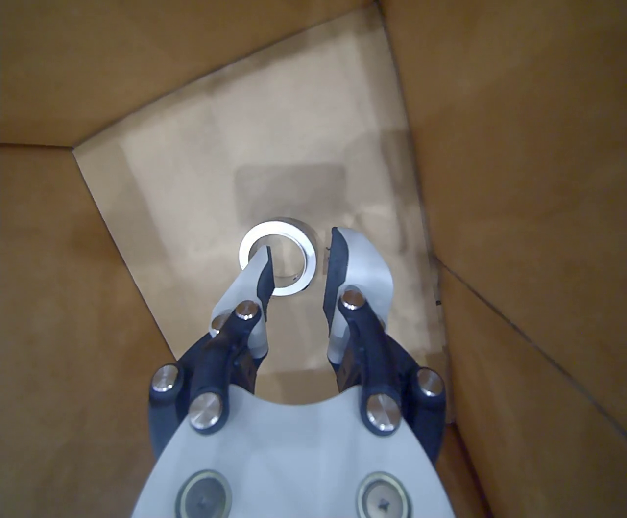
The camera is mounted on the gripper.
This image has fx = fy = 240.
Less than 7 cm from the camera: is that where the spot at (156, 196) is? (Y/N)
N
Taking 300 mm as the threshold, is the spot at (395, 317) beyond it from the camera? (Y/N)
N
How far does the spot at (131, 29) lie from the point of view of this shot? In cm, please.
8.4 cm
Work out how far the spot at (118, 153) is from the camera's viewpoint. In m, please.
0.153 m
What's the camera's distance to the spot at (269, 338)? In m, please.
0.178 m
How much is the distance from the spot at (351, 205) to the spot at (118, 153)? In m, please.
0.159 m
